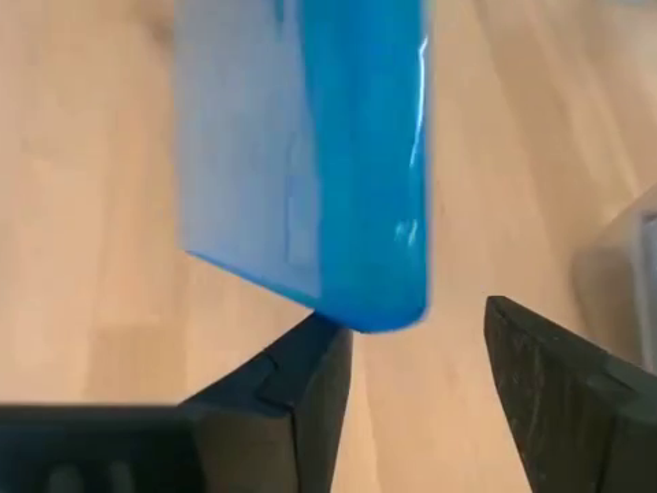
point x=597, y=214 camera depth (cm): 30.1
lens-to-point x=127, y=140 distance (cm): 27.8
point x=416, y=453/point x=13, y=438 closer to camera: point x=13, y=438
point x=266, y=338 distance from lens (cm): 24.0
distance from camera to point x=515, y=293 (cm): 26.8
range to point x=422, y=416 (cm): 23.2
